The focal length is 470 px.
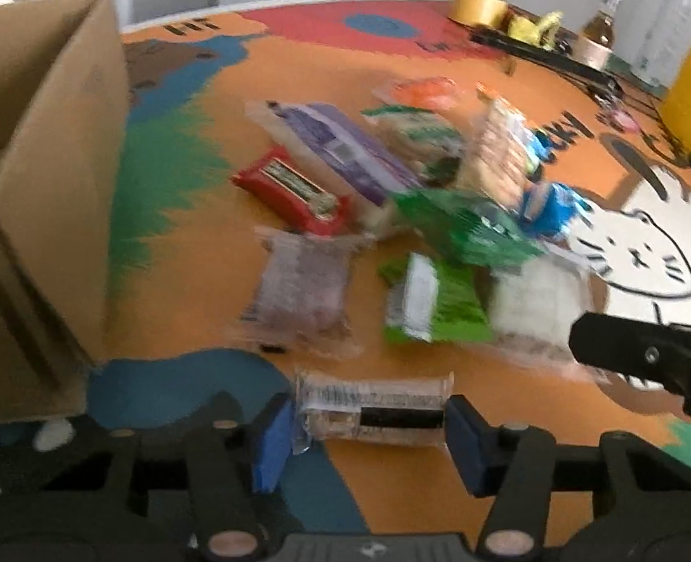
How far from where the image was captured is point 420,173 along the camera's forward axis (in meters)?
0.269

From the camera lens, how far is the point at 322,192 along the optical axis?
0.763 ft

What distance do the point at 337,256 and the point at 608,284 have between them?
17.3 centimetres

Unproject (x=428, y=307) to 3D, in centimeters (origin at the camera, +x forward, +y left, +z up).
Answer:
(18.6, -3.3, -1.1)

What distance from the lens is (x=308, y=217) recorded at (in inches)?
8.95

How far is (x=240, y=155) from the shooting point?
0.280 metres

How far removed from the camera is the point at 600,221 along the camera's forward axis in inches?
11.89

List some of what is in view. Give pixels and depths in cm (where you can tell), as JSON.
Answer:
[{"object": "small clear-wrapped snack bar", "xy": [372, 409]}, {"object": "orange table mat", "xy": [312, 58], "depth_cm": 40.5}]

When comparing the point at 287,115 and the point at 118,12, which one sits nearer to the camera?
the point at 287,115

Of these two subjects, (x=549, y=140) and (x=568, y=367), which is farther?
(x=549, y=140)

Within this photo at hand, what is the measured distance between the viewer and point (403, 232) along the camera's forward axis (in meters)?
0.230

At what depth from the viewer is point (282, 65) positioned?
1.256ft

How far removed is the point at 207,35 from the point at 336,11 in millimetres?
194

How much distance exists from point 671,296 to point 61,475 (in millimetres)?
331

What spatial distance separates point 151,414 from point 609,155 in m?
0.427

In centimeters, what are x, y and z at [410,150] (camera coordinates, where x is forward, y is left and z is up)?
(28.3, -3.9, 8.1)

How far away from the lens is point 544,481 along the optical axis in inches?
2.96

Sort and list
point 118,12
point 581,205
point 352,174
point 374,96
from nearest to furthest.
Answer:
point 352,174 → point 581,205 → point 374,96 → point 118,12
